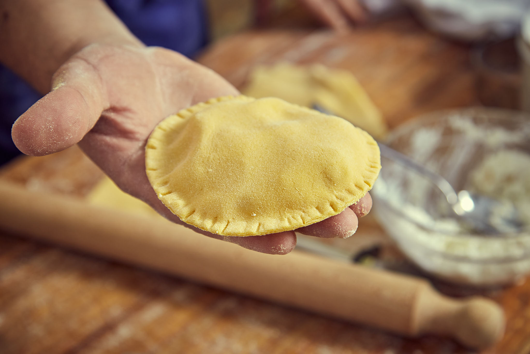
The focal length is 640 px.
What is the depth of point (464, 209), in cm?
41.9
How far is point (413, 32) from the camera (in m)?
0.615
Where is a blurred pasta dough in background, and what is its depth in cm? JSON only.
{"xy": [319, 92], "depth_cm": 50.5}
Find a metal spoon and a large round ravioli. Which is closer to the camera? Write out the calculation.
Metal spoon: at (459, 200), depth ≈ 42.1 cm
Large round ravioli: at (258, 165), depth ≈ 28.3 cm
Compare the depths: 28.3 < 42.1
Answer: large round ravioli
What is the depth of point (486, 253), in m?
0.366
